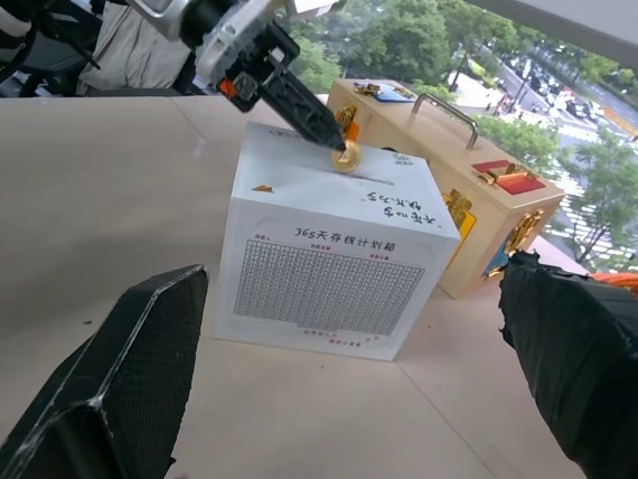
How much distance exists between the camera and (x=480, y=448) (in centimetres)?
34.8

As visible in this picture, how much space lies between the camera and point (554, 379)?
79 millimetres

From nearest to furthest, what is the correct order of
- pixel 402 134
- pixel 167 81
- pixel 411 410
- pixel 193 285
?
pixel 193 285, pixel 411 410, pixel 402 134, pixel 167 81

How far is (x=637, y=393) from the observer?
0.203ft

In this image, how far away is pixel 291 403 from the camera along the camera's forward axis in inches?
13.33

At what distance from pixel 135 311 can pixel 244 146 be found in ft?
0.933

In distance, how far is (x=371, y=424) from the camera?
341 mm

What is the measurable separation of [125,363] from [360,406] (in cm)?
31.8

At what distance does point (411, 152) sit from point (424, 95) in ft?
0.302

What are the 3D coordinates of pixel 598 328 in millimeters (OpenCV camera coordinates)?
(44, 14, 70)

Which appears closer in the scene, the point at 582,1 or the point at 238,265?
the point at 238,265

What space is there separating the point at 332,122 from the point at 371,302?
142mm

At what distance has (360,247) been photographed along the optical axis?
318mm

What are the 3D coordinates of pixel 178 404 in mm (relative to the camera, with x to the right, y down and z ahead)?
(-27, 31, 82)

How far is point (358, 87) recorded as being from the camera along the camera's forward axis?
529 millimetres

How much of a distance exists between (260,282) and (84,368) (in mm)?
275

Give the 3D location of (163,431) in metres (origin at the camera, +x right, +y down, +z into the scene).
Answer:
(-0.027, 0.033, 0.074)

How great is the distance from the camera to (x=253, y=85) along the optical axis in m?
0.307

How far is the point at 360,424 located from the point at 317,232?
155 mm

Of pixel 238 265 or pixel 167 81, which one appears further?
pixel 167 81

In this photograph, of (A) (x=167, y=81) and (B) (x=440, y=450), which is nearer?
(B) (x=440, y=450)

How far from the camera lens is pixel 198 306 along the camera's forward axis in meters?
0.096

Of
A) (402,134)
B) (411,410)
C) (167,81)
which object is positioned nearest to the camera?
(411,410)
